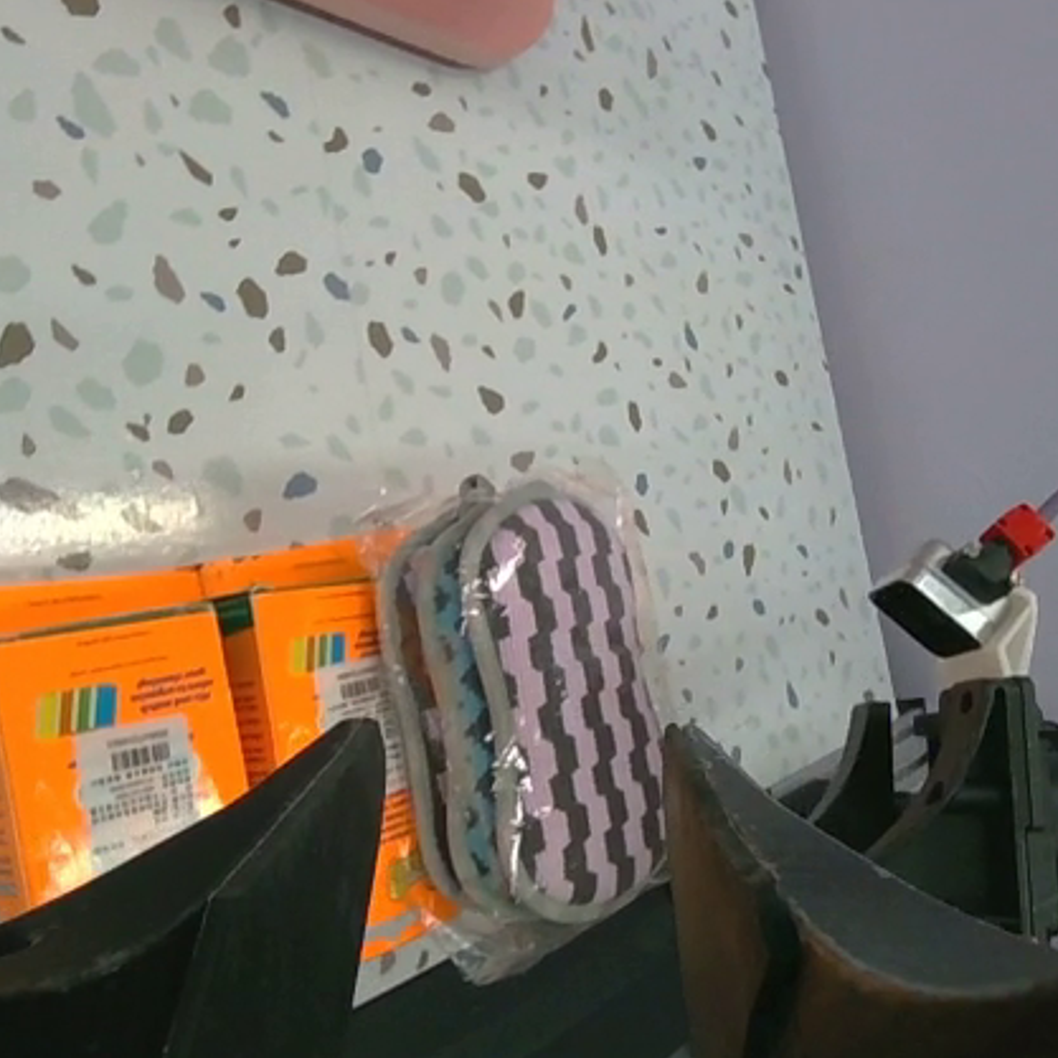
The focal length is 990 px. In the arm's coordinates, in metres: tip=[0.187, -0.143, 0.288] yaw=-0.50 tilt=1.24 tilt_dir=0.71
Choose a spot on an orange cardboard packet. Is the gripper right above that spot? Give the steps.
Orange cardboard packet: pixel (92, 731)
Where the gripper would land: (55, 773)
Gap right in the picture ≈ 0.008 m
Gap up in the picture ≈ 0.012 m
Picture right, in the arm's axes = (cos(yaw), sin(yaw)) = (cos(-0.50), sin(-0.50)) = (0.878, -0.479)
Picture up, in the arm's axes = (-sin(yaw), cos(yaw)) = (0.479, 0.878)
Move = gap right * picture right + gap up * picture up = 0.008 * (0.878, -0.479) + 0.012 * (0.479, 0.878) = (0.013, 0.007) m
Target = tip + move = (0.187, -0.143) + (0.013, 0.007) = (0.200, -0.136) m
Distance to move = sqrt(0.013^2 + 0.007^2) = 0.015 m
Lined up (within 0.02 m)? 0.015 < 0.02, so yes
